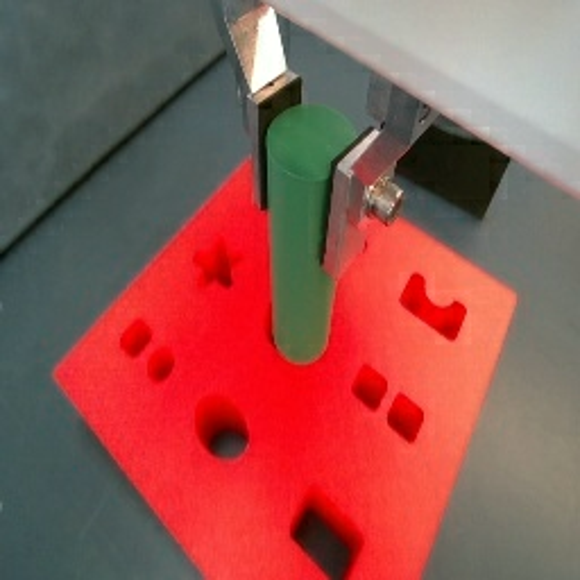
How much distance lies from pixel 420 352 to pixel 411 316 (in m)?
0.021

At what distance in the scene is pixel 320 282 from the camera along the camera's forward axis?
0.152 metres

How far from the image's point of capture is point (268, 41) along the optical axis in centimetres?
12.4

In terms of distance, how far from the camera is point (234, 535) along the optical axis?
18.7 cm

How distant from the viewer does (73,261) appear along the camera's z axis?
1.099ft

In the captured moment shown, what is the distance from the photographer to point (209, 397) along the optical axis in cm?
22.2

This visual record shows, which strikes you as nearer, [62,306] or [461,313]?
[461,313]

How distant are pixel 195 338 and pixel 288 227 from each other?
0.129m

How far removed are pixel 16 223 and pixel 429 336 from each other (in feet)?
1.242

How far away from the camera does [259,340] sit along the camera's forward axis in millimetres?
237

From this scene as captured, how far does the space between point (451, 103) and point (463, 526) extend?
232 mm

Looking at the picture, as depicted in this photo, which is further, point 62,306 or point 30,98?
point 30,98

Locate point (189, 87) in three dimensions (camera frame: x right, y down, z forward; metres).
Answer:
(-0.122, -0.200, 0.459)

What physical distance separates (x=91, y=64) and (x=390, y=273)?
36.1 cm

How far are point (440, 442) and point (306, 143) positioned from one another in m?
0.157

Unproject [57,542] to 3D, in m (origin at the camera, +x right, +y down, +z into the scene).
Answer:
(-0.147, 0.123, 0.230)

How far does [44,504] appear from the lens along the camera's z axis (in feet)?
0.788

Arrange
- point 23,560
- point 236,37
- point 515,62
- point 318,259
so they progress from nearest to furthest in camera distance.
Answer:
point 515,62 → point 236,37 → point 318,259 → point 23,560

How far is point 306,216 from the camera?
0.416ft

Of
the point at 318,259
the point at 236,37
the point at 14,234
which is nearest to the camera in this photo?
the point at 236,37

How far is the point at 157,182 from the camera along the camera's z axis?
38.2cm

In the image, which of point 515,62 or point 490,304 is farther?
point 490,304

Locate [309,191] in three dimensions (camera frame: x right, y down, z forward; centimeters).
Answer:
(0.9, -2.6, 11.9)
